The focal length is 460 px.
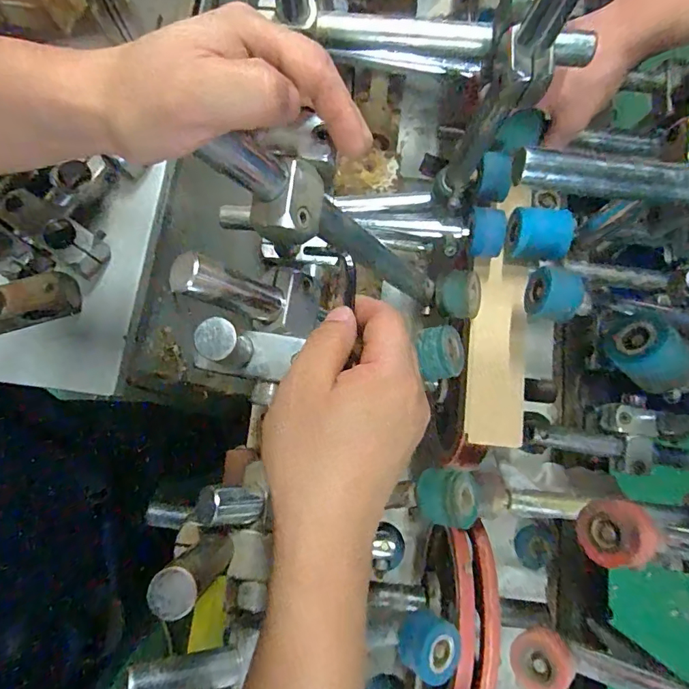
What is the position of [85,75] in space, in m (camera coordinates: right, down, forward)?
(-0.119, -0.123, 0.207)

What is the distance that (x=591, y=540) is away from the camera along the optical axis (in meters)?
0.374

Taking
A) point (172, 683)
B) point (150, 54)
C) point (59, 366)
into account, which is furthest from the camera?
point (59, 366)

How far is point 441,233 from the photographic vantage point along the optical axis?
0.462m

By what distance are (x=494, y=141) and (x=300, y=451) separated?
369 millimetres

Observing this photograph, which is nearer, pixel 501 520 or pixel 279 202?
pixel 279 202

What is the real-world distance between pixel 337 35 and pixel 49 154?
0.746 ft

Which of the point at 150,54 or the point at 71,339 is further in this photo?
the point at 71,339

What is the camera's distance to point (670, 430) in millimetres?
494

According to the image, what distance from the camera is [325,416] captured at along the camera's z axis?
21.4 cm

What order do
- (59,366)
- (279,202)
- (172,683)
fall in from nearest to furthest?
(279,202) → (172,683) → (59,366)

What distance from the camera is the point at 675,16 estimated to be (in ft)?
1.152

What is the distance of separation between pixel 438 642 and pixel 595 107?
498 mm

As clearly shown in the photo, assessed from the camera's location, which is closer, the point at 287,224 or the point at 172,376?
the point at 287,224

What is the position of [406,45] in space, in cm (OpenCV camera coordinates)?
(4.9, -23.6, 35.5)

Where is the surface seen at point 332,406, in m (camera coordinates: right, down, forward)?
(-0.006, 0.029, 0.215)

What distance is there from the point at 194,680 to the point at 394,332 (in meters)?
0.287

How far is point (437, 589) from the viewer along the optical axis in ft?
1.779

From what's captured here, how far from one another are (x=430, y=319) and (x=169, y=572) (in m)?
0.322

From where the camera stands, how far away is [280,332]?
0.303 meters

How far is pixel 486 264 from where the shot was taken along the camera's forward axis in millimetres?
477

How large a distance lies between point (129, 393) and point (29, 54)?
262 millimetres

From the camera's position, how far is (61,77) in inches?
8.25
